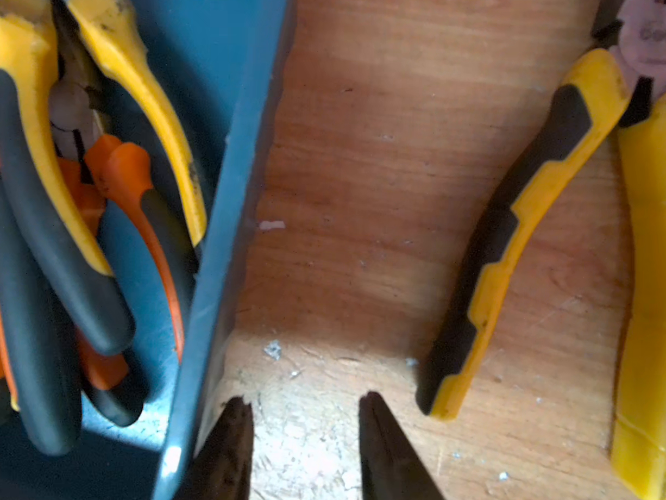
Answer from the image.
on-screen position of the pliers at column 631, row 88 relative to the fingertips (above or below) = above
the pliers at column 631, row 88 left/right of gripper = right
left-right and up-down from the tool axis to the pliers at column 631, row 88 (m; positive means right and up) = (0.099, 0.068)
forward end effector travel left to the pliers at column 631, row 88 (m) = 0.053
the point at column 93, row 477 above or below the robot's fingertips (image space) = below
